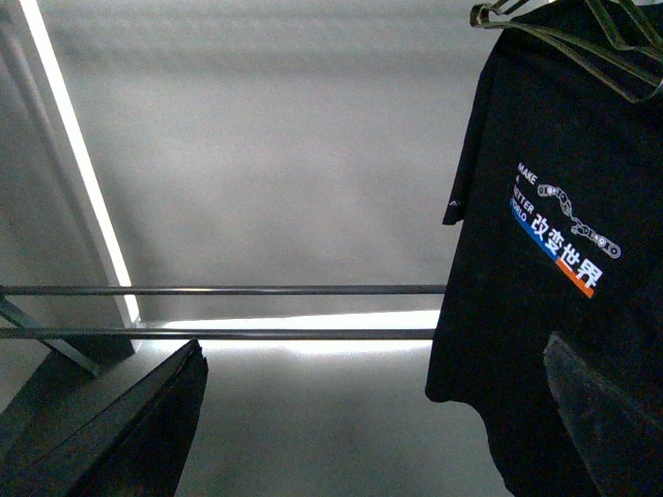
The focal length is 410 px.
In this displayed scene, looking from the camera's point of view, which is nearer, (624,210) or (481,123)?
(624,210)

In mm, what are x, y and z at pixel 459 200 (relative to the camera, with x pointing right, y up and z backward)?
(214, 90, -693)

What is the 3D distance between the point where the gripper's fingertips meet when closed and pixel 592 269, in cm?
48.6

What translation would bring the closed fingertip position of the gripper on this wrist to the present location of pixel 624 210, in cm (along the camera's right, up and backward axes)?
(29.9, 6.8, -32.9)

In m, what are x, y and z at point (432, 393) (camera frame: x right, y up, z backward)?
(0.227, -0.318, -0.931)

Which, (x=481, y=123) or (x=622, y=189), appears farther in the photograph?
(x=481, y=123)

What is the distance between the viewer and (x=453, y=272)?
771 mm

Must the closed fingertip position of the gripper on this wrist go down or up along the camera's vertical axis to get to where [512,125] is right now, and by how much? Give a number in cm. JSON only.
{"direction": "up", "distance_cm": 20.7}

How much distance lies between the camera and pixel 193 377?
0.093 metres

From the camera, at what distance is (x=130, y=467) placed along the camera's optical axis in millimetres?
74

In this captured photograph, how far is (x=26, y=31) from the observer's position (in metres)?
1.176

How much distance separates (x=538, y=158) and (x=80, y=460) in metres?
0.615

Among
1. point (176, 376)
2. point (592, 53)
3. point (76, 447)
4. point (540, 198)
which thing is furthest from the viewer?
point (540, 198)

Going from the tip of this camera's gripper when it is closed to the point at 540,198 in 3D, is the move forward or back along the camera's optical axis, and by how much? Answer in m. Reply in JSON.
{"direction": "forward", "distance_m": 0.466}

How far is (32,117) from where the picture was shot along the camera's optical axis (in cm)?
129.1

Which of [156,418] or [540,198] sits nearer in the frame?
[156,418]

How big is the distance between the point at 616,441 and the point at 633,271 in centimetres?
42.8

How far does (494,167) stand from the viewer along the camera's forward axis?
63.7cm

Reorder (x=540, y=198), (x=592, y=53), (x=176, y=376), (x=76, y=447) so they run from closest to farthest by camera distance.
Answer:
(x=76, y=447), (x=176, y=376), (x=592, y=53), (x=540, y=198)

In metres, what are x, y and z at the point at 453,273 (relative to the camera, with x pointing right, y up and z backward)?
(0.226, -0.038, -0.771)

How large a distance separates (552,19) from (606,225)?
24.6 cm

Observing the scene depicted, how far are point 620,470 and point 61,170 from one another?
1.670 m

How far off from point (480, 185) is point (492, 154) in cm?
5.5

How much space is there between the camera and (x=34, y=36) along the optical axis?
1191 millimetres

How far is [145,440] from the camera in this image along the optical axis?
0.254 ft

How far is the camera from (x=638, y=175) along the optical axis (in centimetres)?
40.4

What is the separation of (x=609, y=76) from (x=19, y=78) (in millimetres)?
1515
